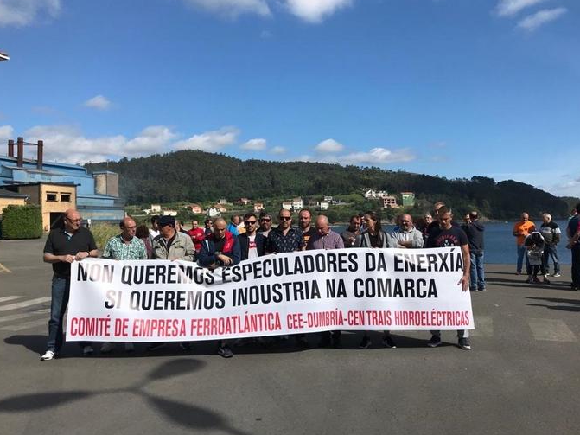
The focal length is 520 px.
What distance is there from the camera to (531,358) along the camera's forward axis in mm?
6599

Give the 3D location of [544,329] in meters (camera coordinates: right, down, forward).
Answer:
(4.03, 1.78, 8.27)

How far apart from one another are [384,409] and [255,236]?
11.5ft

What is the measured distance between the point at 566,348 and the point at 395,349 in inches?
90.8

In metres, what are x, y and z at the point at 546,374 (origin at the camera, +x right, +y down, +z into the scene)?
(2.92, 1.79, 5.93)

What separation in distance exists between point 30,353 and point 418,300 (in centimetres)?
552

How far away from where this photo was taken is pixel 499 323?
8.78 meters

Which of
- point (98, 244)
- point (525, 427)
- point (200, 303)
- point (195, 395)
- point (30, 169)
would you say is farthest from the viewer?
point (30, 169)

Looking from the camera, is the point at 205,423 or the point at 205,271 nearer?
the point at 205,423

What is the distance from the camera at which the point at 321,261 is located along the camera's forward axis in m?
7.29

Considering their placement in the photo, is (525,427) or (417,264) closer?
(525,427)

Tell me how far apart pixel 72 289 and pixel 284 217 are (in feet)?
10.3

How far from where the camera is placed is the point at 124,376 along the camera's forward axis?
6035 millimetres

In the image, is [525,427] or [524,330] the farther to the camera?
[524,330]

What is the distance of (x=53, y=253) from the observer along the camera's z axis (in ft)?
22.8

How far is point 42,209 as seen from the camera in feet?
195

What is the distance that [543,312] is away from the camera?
9736mm

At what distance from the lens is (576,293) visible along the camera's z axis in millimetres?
12088

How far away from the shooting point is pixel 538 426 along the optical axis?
14.7 feet

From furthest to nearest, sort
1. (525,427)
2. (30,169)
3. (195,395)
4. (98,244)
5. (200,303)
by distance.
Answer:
(30,169) > (98,244) > (200,303) > (195,395) > (525,427)

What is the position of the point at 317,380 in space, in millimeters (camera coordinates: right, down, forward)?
(309, 1819, 5794)

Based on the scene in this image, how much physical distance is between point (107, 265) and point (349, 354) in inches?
140

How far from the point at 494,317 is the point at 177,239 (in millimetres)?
5812
